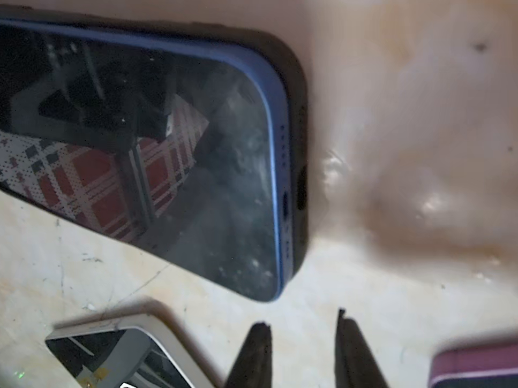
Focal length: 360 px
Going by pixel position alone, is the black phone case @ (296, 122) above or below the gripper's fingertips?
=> Above
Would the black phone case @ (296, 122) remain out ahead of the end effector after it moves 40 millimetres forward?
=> Nope
